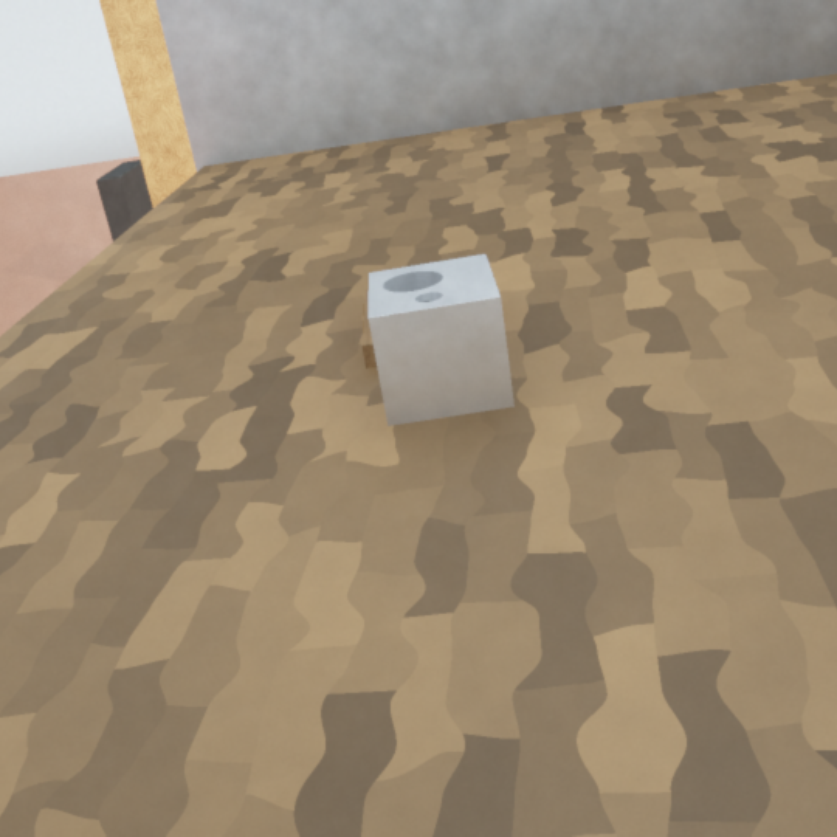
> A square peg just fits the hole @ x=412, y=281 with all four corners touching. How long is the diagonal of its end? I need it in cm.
Roughly 4 centimeters
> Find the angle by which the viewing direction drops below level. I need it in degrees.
Roughly 25 deg
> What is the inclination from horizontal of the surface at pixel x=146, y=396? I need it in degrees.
Roughly 0 deg
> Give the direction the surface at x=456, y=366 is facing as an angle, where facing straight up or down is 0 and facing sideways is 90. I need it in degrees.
Roughly 90 deg
